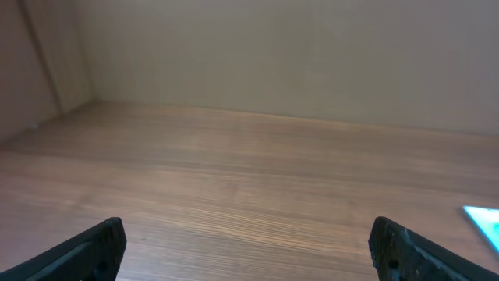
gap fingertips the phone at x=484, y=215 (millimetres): 407
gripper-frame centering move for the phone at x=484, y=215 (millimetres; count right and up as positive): [318, -168]
